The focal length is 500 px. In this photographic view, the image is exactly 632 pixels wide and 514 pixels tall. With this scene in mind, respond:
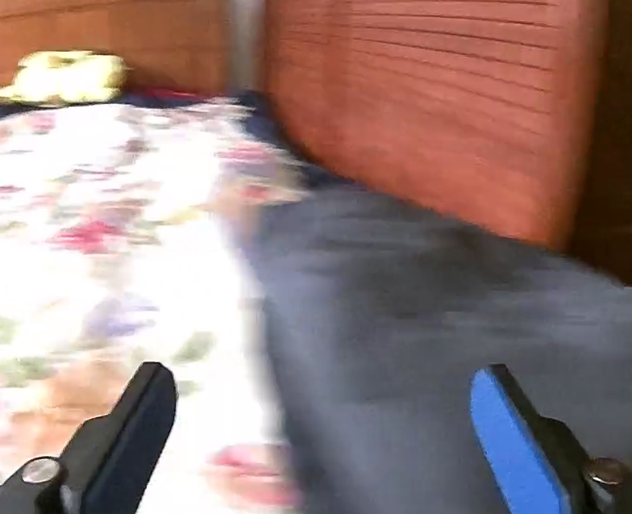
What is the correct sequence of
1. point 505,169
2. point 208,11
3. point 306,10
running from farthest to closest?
point 208,11
point 306,10
point 505,169

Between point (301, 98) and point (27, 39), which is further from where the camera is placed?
point (27, 39)

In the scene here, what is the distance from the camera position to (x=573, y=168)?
1.498 ft

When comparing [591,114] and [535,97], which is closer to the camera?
[591,114]

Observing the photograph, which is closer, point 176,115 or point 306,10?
point 306,10

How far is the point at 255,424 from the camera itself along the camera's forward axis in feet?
1.418

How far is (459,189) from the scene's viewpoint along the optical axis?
2.212 ft

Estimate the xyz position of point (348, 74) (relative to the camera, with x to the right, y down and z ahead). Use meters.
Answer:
(0.067, -0.377, 0.984)

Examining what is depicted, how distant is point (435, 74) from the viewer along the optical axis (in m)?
0.686

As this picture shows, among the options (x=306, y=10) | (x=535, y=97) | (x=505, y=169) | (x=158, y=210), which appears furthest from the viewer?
(x=306, y=10)

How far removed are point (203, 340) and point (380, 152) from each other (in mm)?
516

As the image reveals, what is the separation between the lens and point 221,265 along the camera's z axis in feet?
2.232

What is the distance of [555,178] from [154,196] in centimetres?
72.8

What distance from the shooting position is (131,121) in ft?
4.977

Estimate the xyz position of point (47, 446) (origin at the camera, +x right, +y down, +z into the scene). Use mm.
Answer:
(-252, 180, 396)

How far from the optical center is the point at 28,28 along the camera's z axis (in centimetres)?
159.3

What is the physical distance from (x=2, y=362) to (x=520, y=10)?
2.386ft

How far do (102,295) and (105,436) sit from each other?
1.976ft

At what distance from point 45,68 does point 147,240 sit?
1231mm

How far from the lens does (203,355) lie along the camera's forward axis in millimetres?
530

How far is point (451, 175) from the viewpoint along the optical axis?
69.3 centimetres

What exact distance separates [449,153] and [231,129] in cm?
87.2

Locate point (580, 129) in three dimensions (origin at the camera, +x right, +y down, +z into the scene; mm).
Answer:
(266, -126, 438)
